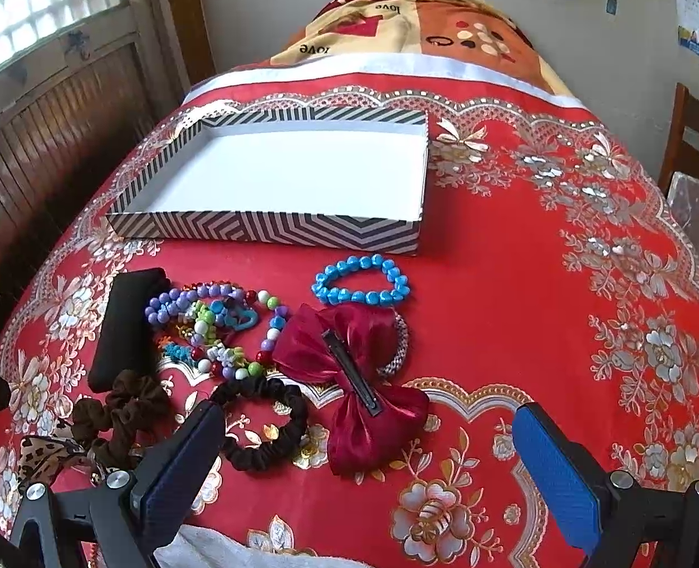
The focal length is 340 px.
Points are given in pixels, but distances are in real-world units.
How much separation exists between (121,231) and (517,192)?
43.4 centimetres

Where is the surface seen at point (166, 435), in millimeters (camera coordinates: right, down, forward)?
(-124, 99, 190)

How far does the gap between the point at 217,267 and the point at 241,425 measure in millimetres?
144

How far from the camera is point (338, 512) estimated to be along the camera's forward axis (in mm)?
157

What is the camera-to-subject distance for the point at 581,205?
314 mm

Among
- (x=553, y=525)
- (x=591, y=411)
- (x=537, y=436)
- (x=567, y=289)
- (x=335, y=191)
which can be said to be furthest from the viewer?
(x=335, y=191)

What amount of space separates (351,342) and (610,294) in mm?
228

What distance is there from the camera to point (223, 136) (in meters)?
0.456

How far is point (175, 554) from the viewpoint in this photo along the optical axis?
12.9cm

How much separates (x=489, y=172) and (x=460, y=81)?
7.93 inches

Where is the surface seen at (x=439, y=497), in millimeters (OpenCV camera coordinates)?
(49, 116, 158)

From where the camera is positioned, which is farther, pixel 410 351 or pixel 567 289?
pixel 567 289

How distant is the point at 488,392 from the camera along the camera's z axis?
0.195 metres

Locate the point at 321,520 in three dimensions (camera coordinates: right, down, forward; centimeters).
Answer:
(-1.7, 12.8, 15.4)

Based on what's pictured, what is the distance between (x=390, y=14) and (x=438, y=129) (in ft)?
1.296

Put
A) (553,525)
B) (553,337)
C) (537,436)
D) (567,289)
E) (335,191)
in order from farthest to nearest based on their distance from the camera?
(335,191)
(567,289)
(553,337)
(553,525)
(537,436)

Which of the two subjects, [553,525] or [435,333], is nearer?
[553,525]

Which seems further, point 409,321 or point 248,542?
point 409,321

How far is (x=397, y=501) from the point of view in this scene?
0.520ft

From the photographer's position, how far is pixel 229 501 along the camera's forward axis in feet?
0.532

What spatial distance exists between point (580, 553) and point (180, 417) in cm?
27.0

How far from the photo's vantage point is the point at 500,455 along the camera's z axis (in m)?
0.168

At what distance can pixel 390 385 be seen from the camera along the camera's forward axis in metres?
0.204
